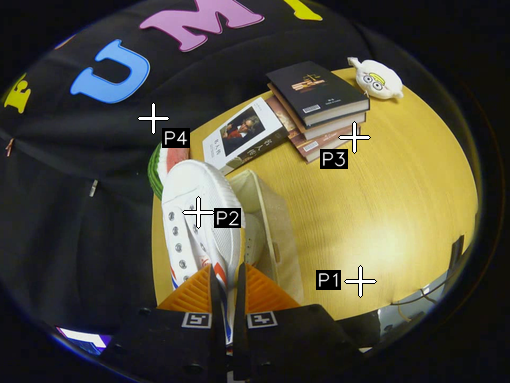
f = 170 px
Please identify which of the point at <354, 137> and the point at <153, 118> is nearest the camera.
the point at <354, 137>

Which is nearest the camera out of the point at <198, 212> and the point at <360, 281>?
the point at <198, 212>

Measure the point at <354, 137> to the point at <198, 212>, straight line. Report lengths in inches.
~16.7 in

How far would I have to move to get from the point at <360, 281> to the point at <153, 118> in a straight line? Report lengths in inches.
~37.5 in

